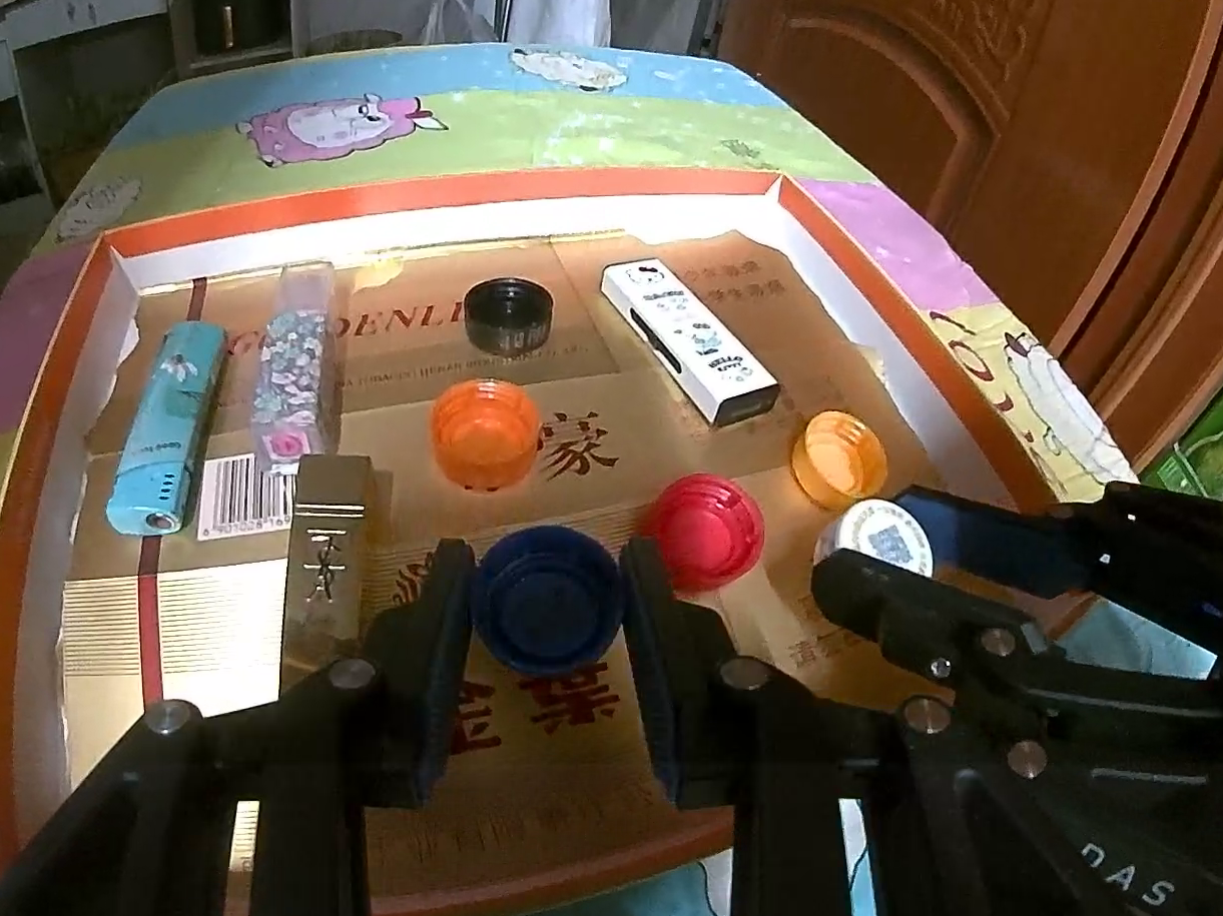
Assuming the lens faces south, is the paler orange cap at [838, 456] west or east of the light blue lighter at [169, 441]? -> west
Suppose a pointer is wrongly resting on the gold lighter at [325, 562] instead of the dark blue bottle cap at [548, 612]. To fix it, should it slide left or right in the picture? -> right
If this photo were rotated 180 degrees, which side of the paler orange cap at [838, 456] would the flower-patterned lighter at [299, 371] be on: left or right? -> right
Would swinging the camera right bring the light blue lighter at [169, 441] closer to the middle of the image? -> no
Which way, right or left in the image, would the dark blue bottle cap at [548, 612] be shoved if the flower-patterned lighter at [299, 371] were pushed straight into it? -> right
